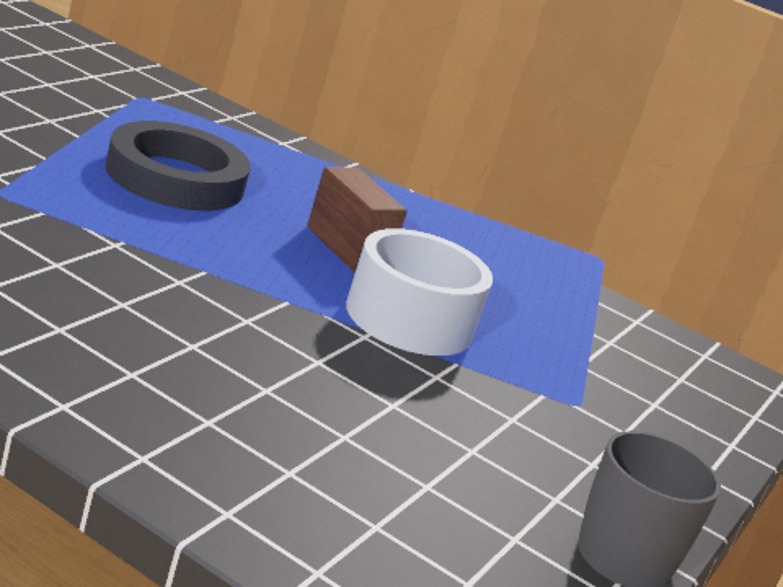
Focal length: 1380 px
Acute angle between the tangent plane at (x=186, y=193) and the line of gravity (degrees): 0
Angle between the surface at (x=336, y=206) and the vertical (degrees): 0
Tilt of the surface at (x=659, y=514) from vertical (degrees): 1
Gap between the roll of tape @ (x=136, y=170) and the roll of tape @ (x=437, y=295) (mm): 133
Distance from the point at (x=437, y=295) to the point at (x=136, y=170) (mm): 261
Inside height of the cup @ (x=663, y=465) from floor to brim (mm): 60
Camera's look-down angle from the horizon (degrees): 25
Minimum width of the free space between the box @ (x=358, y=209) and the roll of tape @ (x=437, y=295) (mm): 21
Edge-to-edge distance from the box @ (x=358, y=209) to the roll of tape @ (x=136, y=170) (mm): 56
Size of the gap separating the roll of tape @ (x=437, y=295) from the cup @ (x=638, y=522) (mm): 175
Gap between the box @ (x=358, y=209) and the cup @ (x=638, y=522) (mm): 287
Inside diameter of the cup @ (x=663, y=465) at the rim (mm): 59
